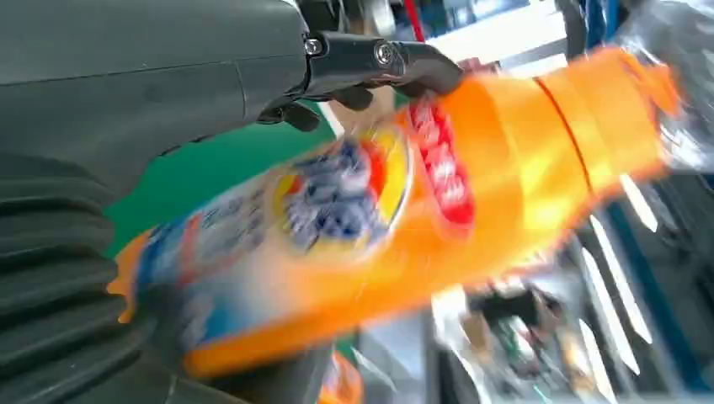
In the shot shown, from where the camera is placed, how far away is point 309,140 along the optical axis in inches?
28.21
